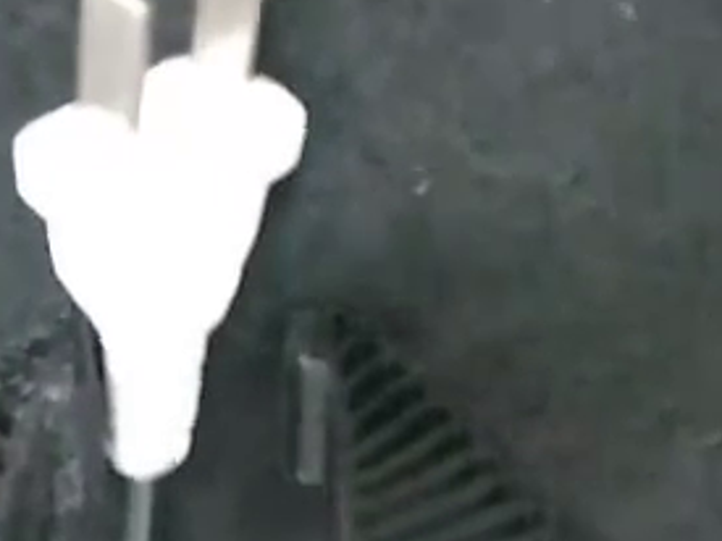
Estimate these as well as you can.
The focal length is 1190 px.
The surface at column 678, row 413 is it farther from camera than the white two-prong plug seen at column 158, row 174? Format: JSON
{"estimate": true}
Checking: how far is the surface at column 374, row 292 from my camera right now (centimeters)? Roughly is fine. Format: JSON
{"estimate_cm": 12}
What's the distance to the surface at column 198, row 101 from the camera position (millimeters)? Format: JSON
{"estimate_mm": 104}
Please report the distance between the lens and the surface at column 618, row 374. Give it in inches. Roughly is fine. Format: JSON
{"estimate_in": 5}
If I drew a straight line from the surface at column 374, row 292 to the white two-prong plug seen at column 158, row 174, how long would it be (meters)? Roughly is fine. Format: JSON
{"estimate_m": 0.03}
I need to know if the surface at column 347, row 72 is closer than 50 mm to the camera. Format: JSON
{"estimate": false}
